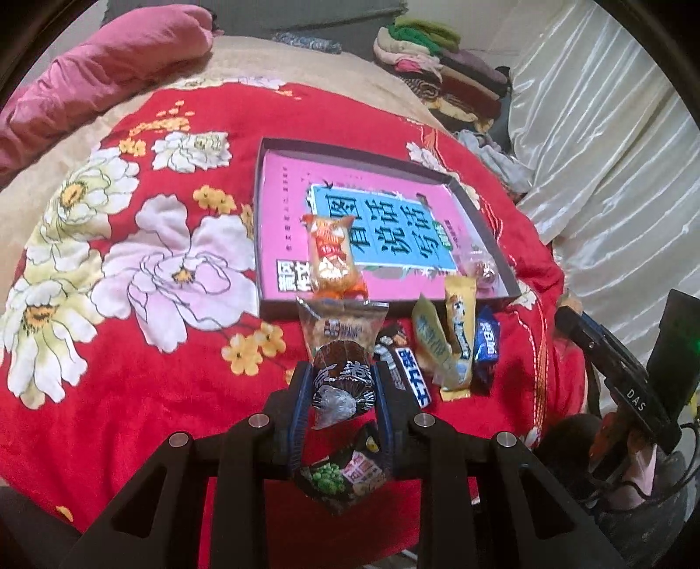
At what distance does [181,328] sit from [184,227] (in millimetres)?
108

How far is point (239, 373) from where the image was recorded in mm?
164

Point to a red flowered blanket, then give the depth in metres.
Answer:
(131, 372), 0.140 metres

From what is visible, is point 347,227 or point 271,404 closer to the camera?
point 271,404

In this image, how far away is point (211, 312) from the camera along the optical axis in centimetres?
16.9

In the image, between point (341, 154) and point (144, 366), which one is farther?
point (341, 154)

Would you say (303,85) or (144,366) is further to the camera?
(303,85)

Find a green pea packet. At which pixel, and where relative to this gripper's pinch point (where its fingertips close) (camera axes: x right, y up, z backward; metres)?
[345, 477], offset (0.001, -0.079, -0.016)

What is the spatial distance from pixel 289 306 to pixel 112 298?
0.14 m

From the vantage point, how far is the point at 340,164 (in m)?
0.33

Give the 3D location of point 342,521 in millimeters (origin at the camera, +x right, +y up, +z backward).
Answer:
(-2, -154, -142)

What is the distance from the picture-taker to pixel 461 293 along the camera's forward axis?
223 millimetres

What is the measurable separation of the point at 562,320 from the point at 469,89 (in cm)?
187.5

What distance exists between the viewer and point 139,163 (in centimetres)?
21.0

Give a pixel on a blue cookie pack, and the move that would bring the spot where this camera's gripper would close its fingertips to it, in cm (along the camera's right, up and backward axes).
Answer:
(488, 342), offset (13.1, -0.4, -8.9)

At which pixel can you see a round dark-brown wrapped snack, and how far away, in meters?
(341,385), 0.103 meters

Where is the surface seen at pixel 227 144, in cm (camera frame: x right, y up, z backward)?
(-14.8, 19.6, -27.6)

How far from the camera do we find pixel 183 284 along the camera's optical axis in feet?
0.59

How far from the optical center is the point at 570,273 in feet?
3.88

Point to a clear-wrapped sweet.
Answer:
(481, 272)

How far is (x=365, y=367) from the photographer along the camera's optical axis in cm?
11.1

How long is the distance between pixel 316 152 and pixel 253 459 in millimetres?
340

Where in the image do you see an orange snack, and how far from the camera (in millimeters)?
(332,258), 209 millimeters
